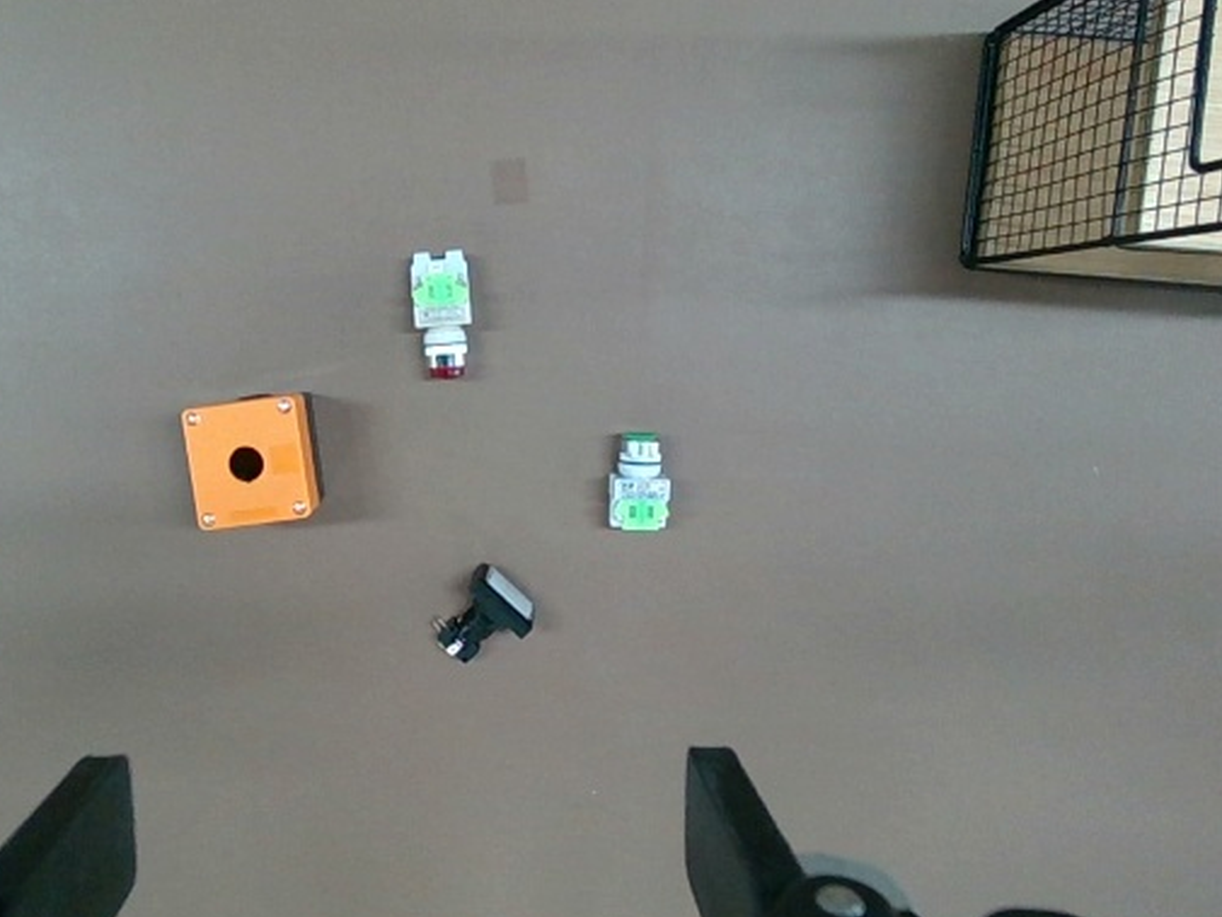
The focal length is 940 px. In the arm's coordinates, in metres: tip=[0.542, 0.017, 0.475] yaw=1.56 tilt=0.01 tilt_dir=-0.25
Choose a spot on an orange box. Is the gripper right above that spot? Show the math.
Orange box: at (255, 468)
Where the gripper would land: (462, 440)
Gap right in the image ≈ -0.129 m
Gap up in the image ≈ -0.007 m
Image right, in the arm's axes = (cos(yaw), sin(yaw)) = (cos(1.56), sin(1.56)) = (0.011, 1.000)
Image up, in the arm's axes = (-sin(yaw), cos(yaw)) = (-1.000, 0.011)
Move = gap right × image right + gap up × image up = -0.129 × (0.011, 1.000) + (-0.007) × (-1.000, 0.011) = (0.006, -0.129) m
New position = tip + move = (0.542, 0.017) + (0.006, -0.129) = (0.548, -0.112) m
Distance to move = √(0.006² + (-0.129)²) = 0.129 m
Lined up (within 0.02 m)? 0.129 ≥ 0.02, so no
